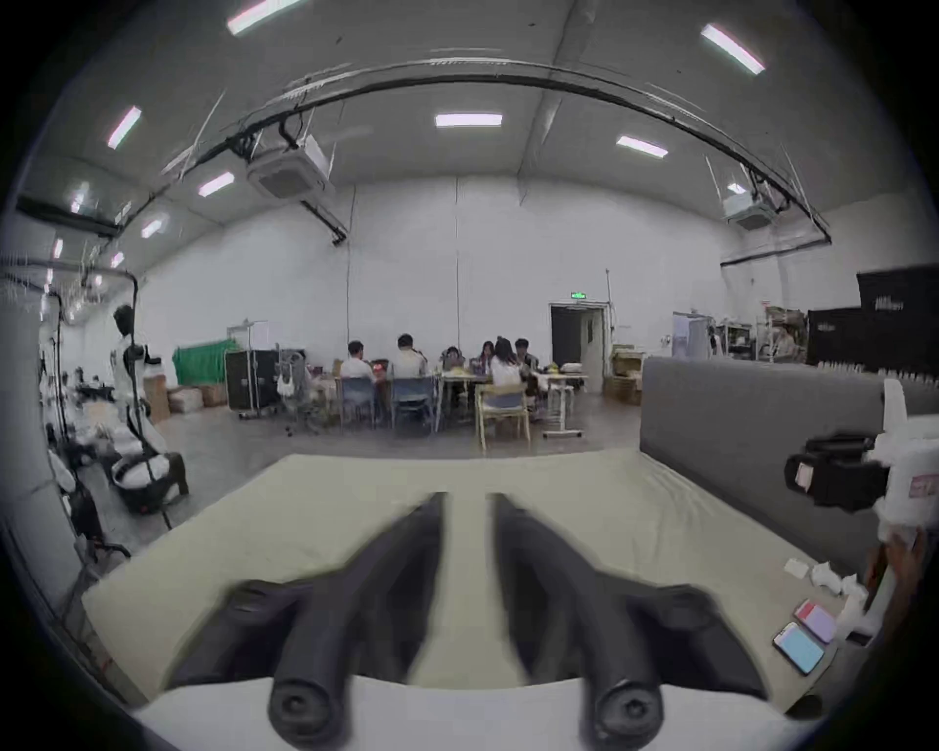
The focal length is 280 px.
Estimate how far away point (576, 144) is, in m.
4.25
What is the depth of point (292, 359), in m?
3.25
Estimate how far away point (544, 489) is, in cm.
102.8
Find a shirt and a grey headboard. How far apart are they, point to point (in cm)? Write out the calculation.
Shirt: at (409, 364), depth ≈ 317.7 cm
Grey headboard: at (692, 397), depth ≈ 91.4 cm
Offset in the image plane ≈ 164.8 cm
Depth offset = 317.7 - 91.4 = 226.3 cm
Total distance = √(offset in the image plane² + depth offset²) = √(164.8² + 226.3²) = 279.9 cm
